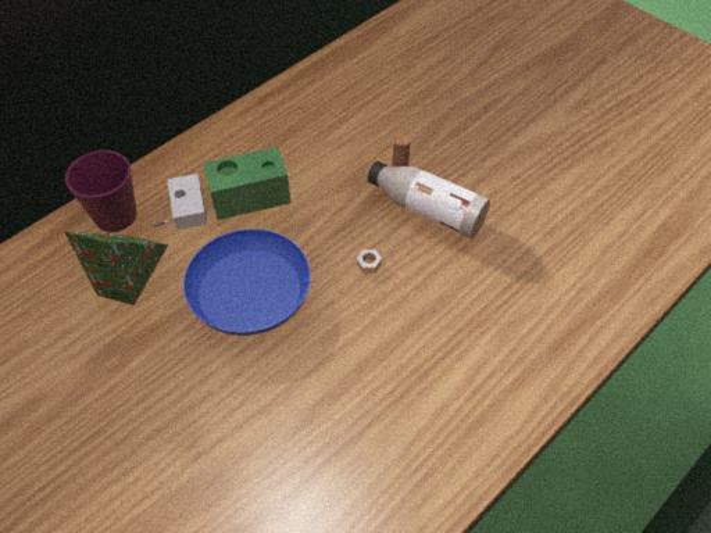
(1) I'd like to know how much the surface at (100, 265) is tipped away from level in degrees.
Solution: 90°.
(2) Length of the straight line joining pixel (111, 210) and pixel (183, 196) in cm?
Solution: 10 centimeters.
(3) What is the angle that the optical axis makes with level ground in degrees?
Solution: 54°.
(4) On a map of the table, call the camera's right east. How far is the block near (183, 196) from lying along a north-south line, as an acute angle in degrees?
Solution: 14°.
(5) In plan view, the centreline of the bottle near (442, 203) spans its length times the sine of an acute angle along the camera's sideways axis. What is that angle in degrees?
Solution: 58°.
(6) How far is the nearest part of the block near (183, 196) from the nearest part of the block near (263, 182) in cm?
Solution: 1 centimeter.
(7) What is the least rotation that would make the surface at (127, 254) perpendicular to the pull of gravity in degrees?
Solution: 90°.
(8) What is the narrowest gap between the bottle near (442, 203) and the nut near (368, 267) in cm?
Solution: 7 centimeters.
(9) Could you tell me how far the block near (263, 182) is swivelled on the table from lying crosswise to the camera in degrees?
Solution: 17°.
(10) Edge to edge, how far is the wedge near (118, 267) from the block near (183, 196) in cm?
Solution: 2 centimeters.
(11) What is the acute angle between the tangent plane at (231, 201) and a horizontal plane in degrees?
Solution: 90°.
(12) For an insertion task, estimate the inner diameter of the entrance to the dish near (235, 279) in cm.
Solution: 14 centimeters.
